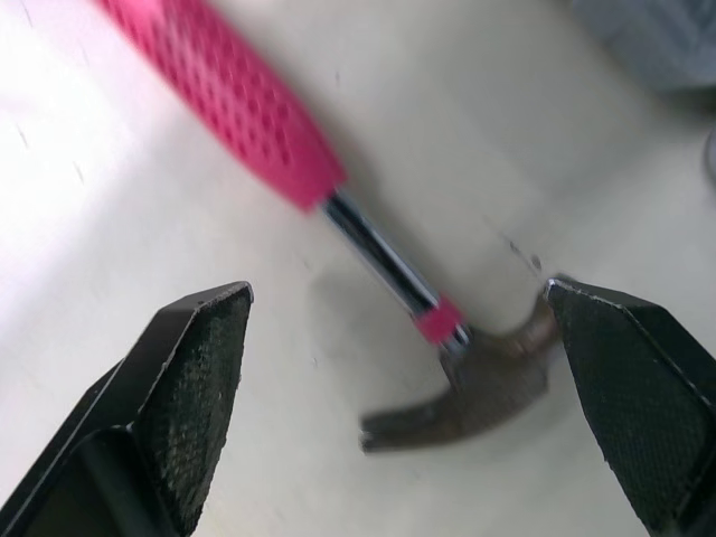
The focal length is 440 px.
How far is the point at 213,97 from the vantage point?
10.5cm

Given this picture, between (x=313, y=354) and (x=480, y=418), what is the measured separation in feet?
0.156

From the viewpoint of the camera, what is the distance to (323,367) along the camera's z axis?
0.389 feet

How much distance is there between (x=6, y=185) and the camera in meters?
0.112

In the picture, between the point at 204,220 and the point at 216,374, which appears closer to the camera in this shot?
the point at 216,374

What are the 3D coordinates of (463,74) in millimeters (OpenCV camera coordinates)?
(26, -50, 112)

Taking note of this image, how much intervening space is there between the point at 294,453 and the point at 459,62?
113mm

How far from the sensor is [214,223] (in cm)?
11.4

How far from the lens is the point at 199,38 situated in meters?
0.102

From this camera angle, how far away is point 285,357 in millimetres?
118

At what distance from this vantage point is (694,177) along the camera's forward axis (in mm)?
114

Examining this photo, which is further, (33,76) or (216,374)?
(33,76)

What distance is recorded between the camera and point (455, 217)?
116mm

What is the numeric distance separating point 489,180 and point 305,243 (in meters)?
0.051

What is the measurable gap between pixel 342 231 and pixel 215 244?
3.4 cm

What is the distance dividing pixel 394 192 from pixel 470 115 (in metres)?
0.028

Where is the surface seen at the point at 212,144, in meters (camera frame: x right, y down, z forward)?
(-0.039, -0.032, 0.112)

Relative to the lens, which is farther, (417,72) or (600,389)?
(417,72)

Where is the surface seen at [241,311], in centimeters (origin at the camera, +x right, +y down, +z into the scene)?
(-2.7, 0.9, 9.7)

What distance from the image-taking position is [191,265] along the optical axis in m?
0.116

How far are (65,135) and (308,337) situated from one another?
3.22 inches
